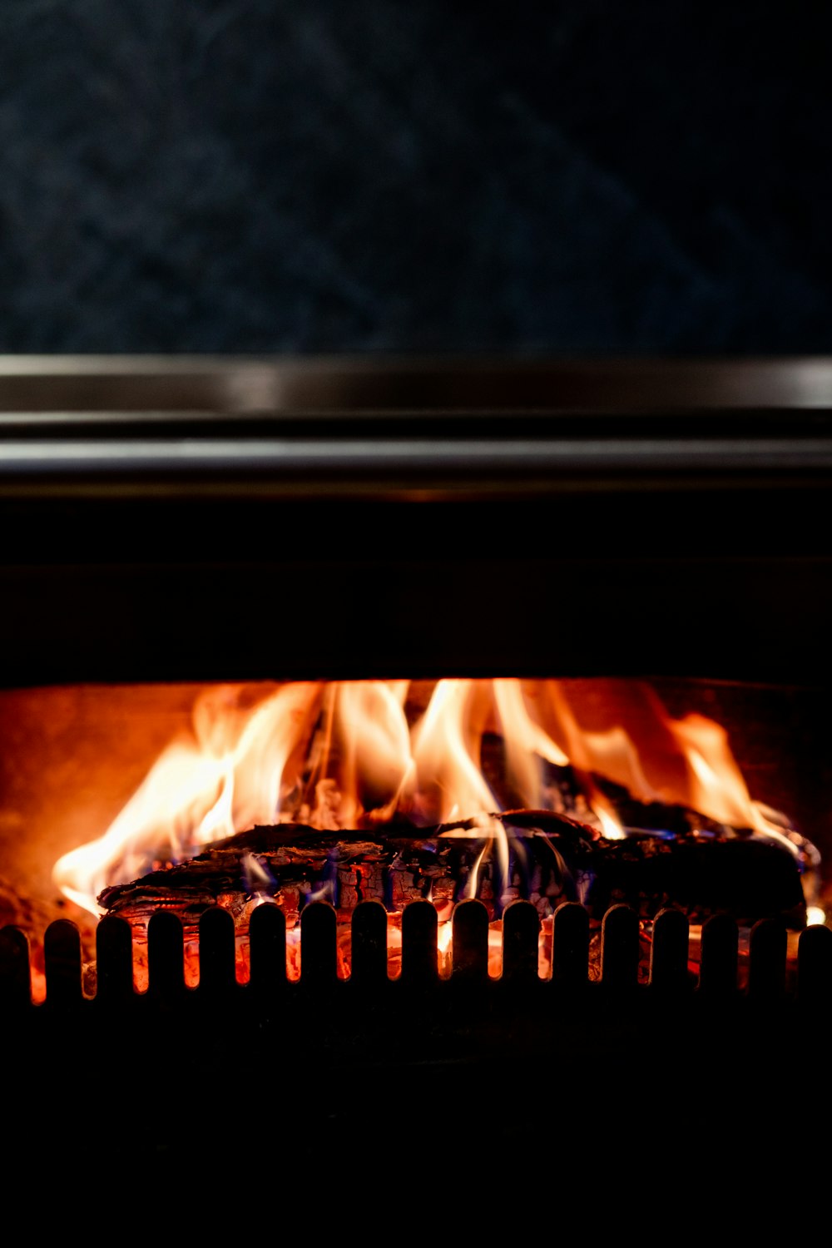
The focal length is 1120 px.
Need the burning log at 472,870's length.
~34.0 cm

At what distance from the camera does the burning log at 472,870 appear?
~54.7 cm

